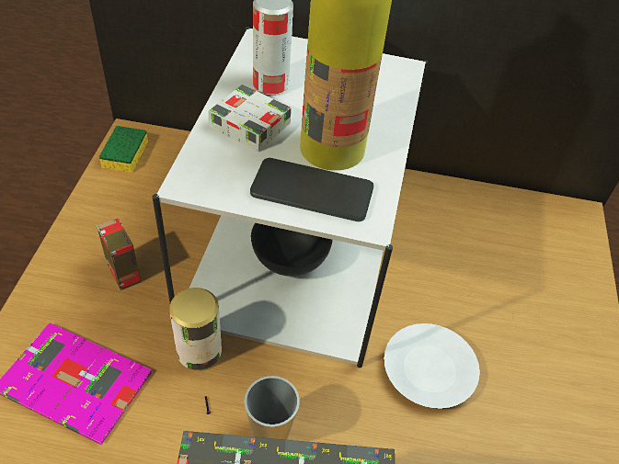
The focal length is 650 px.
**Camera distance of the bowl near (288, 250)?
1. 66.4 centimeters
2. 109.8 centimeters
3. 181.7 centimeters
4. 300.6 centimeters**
2

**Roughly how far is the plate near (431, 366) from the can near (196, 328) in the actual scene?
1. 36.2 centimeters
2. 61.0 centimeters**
1

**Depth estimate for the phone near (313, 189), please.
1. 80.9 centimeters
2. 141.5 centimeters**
1

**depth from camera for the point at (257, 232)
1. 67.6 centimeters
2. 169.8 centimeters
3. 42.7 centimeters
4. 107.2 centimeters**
4

